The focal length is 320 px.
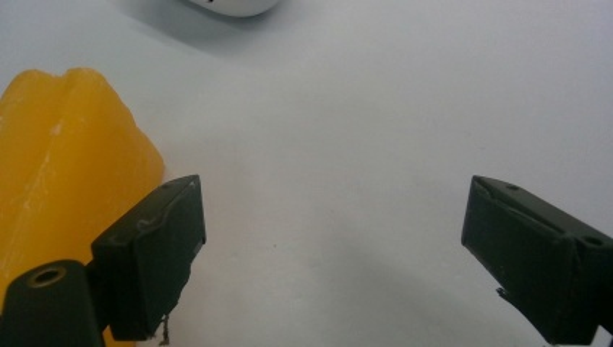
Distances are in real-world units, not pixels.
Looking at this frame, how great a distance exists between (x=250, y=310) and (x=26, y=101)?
0.11 m

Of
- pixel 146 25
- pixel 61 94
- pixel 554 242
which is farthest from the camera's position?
pixel 146 25

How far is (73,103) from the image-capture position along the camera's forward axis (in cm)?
10.5

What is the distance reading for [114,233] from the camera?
0.06 metres

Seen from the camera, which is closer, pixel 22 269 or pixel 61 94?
pixel 22 269

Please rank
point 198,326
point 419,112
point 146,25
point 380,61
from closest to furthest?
point 198,326 < point 419,112 < point 380,61 < point 146,25

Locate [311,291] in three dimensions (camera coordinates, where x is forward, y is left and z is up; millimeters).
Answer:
(136, -2, -51)

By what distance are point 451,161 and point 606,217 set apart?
0.07 metres

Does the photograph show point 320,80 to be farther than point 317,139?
Yes

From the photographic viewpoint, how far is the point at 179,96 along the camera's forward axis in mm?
197

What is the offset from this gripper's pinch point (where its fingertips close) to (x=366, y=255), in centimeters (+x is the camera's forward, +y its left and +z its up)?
(3.1, -1.9, -3.1)

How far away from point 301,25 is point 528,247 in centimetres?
21.1

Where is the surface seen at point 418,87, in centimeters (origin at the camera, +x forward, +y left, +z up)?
(19.5, -7.0, 5.3)

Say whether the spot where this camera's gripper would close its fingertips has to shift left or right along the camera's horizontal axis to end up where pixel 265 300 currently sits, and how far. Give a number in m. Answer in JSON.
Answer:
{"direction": "left", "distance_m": 0.026}

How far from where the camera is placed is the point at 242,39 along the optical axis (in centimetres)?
22.3

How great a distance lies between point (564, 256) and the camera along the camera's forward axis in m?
0.06

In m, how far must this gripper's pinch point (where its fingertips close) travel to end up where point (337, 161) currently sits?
0.06

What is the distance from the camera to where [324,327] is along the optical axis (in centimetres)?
12.8

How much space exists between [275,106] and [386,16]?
0.12 metres

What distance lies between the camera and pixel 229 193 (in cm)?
16.1

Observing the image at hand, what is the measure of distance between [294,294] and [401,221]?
2.37 inches

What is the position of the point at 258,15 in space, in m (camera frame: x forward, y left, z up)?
(0.237, 0.036, 0.120)

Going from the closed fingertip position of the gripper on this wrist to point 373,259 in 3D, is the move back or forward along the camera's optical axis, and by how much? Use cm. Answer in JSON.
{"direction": "forward", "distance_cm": 3.0}

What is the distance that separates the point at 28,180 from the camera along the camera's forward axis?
0.291 feet

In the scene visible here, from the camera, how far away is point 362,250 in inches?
5.67

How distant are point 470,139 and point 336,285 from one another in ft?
0.36

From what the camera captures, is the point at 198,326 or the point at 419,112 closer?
the point at 198,326
